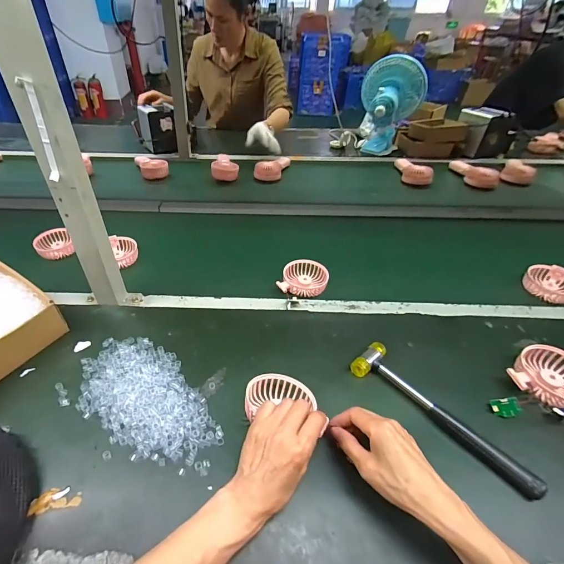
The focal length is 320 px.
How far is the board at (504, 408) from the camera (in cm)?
43.4
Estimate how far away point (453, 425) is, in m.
0.41
